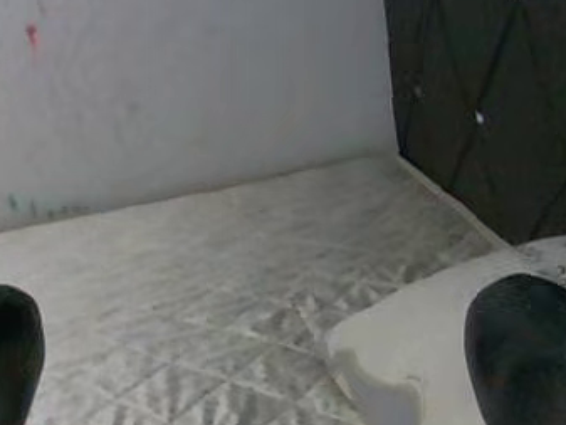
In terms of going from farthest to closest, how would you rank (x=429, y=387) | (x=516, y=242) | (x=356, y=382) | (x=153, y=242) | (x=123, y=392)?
(x=153, y=242) → (x=516, y=242) → (x=123, y=392) → (x=356, y=382) → (x=429, y=387)

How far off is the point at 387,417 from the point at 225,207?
2.600 feet

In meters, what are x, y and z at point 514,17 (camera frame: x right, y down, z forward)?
(0.275, -0.231, 0.881)

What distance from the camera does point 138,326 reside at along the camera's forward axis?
925 mm

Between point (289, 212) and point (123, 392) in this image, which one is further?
point (289, 212)

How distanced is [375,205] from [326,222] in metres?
0.093

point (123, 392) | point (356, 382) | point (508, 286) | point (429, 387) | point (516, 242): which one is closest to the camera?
point (508, 286)

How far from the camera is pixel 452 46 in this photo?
107.7cm

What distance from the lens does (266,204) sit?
4.233 ft

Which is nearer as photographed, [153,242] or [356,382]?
[356,382]

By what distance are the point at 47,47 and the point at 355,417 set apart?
0.980 metres

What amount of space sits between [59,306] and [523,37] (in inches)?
28.95

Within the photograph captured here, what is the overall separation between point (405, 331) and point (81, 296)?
0.609 metres

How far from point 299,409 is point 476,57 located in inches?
22.33

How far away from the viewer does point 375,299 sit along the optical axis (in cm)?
90.2

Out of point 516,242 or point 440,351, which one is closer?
point 440,351

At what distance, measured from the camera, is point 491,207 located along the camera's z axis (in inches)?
40.35

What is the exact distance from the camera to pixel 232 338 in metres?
0.862

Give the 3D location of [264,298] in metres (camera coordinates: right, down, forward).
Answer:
(-0.027, 0.121, 0.952)

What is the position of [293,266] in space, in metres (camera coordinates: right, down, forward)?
(0.014, 0.082, 1.030)

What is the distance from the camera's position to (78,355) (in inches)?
34.55

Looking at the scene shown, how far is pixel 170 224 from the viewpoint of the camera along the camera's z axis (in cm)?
127.7

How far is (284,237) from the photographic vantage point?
3.730ft
